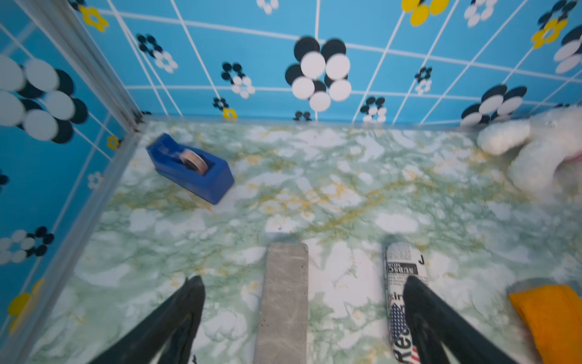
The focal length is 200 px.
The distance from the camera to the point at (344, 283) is 13 inches.
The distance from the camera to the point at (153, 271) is 13 inches.
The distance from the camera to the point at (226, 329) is 12 inches.
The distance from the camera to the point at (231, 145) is 19 inches.
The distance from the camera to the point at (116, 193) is 16 inches.
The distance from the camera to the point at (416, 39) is 17 inches.
